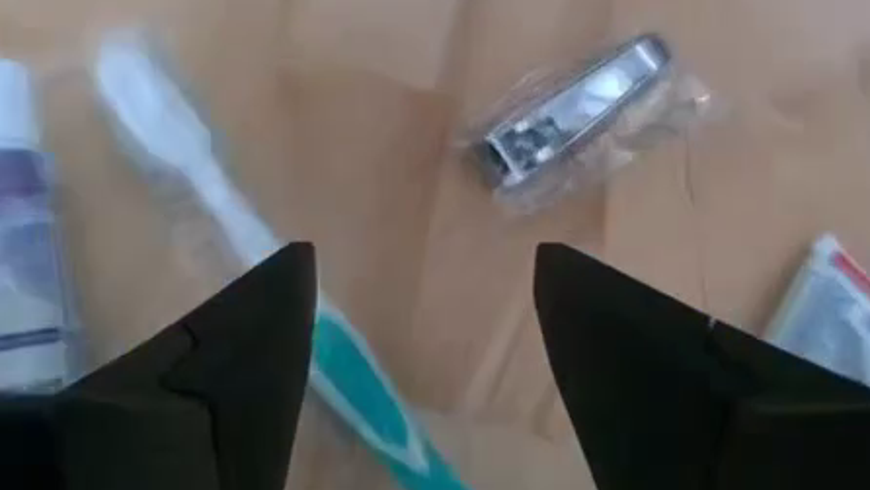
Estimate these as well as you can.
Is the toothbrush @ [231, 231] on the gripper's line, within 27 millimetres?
Nope
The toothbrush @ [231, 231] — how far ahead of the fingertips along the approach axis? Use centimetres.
Approx. 2 centimetres
